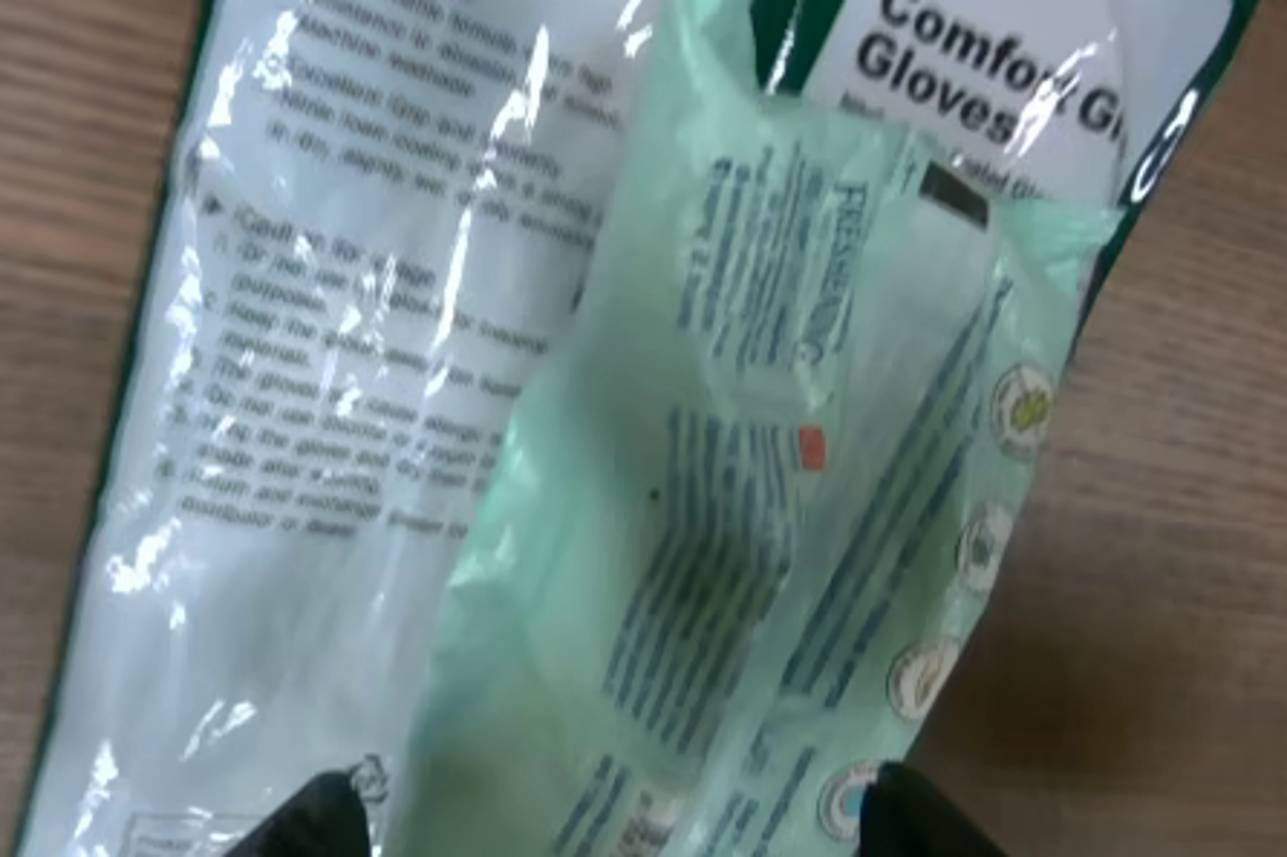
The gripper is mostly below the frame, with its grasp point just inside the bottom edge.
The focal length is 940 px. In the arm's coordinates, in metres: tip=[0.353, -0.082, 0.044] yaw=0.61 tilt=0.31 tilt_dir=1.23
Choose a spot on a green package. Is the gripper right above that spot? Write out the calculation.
Green package: at (719, 584)
Going straight down, the gripper lands at: (575, 742)
Offset right in the image ≈ 0.017 m
Offset up in the image ≈ 0.019 m
Image right, in the arm's axes = (cos(yaw), sin(yaw)) = (cos(0.61), sin(0.61)) = (0.820, 0.573)
Image up, in the arm's axes = (-sin(yaw), cos(yaw)) = (-0.573, 0.820)
Move = offset right * image right + offset up * image up = 0.017 * (0.820, 0.573) + 0.019 * (-0.573, 0.820) = (0.003, 0.025) m
Target = tip + move = (0.353, -0.082) + (0.003, 0.025) = (0.356, -0.057) m
Length of the move = sqrt(0.003^2 + 0.025^2) = 0.025 m
Lined up (within 0.02 m)? 0.025 >= 0.02, so no
